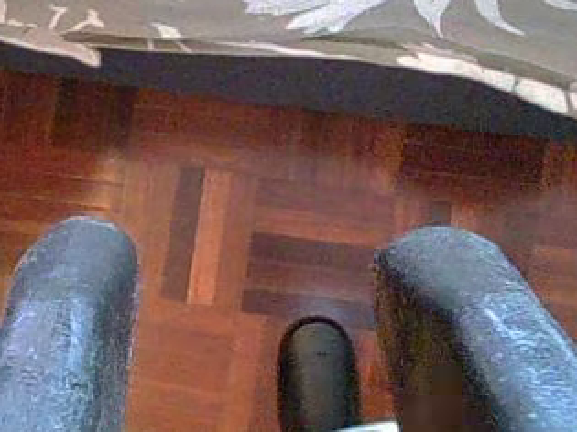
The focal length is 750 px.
Relative to the camera, is the spot at pixel (154, 32) nearer than the spot at pixel (242, 253)? Reply YES or NO.

YES

Is it the case that the spot at pixel (13, 324) lies farther from the camera than the spot at pixel (191, 240)? Reply YES or NO.

NO

Say which is nearer to the lens: the parquet floor @ (217, 185) or the spot at pixel (94, 324).

the spot at pixel (94, 324)

Estimate how far the parquet floor @ (217, 185) lies from the spot at pixel (94, 324) in the physical scene.

~0.627 m

distance camera the spot at pixel (372, 52)

~0.434 m

depth of the spot at pixel (303, 277)

~0.693 m

